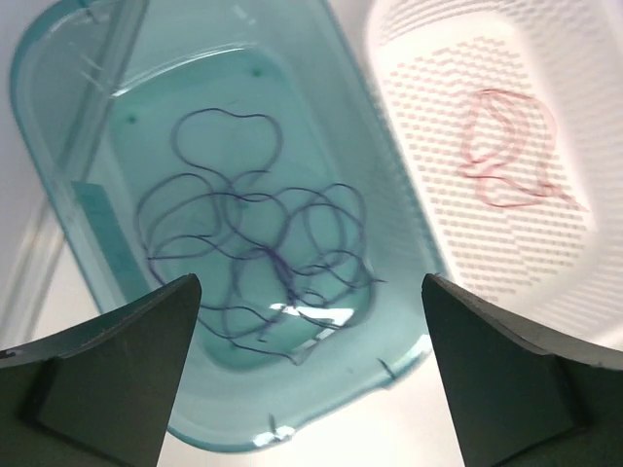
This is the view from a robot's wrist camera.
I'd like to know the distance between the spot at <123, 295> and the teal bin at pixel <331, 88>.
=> About 24.9cm.
